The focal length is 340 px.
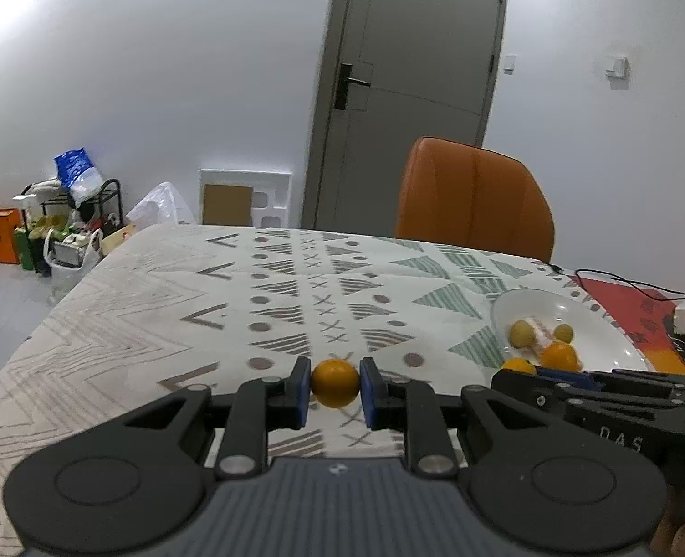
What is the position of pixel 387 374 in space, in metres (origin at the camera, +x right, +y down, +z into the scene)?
(0.035, 0.074, 0.254)

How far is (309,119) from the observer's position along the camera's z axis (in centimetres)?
145.7

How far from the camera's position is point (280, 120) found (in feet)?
4.73

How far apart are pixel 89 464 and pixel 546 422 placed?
10.6 cm

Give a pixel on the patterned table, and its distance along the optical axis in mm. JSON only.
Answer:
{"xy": [167, 299], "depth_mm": 295}

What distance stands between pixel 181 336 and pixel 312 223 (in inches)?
58.48

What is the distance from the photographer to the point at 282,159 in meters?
1.53

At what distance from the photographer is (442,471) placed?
57 mm

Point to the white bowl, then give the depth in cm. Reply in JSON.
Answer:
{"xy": [614, 340], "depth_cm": 29.5}

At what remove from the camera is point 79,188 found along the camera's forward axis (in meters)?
1.22

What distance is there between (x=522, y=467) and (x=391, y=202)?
1.72 meters

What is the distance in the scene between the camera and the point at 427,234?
2.260ft

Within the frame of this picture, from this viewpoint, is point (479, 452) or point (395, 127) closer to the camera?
point (479, 452)

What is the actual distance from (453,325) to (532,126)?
132.7 cm

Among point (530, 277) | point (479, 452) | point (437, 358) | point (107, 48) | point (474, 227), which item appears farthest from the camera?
point (107, 48)

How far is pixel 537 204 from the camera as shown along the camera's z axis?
29.95 inches

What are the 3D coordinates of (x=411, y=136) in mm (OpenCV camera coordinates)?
(339, -698, 1548)

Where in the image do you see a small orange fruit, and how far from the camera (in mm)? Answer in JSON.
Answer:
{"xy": [335, 384], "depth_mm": 130}

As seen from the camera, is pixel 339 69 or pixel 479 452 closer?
pixel 479 452

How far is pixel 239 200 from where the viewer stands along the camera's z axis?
1.55 metres
